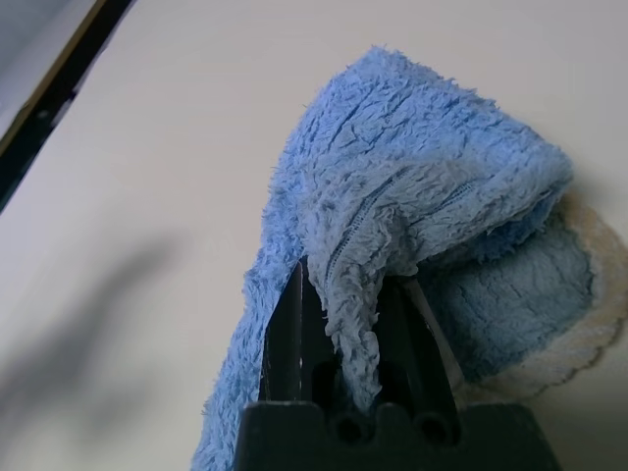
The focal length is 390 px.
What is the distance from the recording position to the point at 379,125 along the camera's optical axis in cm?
11.4

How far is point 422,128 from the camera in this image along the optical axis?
0.362 ft

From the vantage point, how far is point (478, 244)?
0.11 m

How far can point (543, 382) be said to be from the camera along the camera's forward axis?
0.10m

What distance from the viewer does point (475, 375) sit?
10.7 centimetres

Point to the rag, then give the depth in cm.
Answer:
(412, 197), 9.7 cm

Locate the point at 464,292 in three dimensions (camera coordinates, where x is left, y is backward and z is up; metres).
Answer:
(-0.047, -0.115, -0.017)

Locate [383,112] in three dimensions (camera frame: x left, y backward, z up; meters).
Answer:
(-0.022, -0.115, 0.037)

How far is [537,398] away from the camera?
10.1 cm

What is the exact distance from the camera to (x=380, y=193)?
3.84 inches

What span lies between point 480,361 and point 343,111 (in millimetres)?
84

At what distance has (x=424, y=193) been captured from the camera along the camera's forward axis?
97 mm
